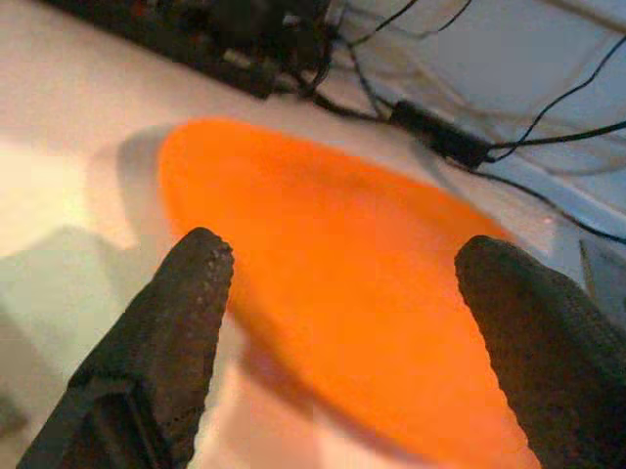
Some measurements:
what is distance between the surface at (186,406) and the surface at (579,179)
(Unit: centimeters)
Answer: 55 centimeters
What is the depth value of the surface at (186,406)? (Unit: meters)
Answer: 0.07 meters
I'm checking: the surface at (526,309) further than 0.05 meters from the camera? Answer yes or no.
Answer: yes
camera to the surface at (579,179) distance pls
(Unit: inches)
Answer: 19 inches
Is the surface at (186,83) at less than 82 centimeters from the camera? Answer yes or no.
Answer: yes
